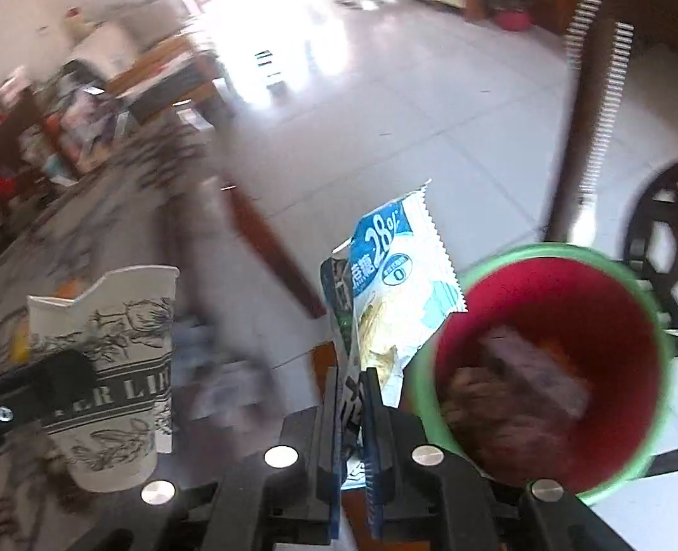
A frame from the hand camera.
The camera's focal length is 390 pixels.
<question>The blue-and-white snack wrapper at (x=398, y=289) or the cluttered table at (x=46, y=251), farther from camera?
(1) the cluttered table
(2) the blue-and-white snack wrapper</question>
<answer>1</answer>
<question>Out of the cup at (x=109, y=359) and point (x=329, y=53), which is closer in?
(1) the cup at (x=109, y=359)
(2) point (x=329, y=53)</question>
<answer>1</answer>
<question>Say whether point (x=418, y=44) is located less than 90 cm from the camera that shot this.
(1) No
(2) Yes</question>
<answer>1</answer>
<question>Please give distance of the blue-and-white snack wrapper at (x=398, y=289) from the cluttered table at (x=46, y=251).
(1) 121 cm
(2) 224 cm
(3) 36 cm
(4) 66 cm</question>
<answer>4</answer>
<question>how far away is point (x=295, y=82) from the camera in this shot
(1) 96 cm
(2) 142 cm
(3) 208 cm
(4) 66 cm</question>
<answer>3</answer>
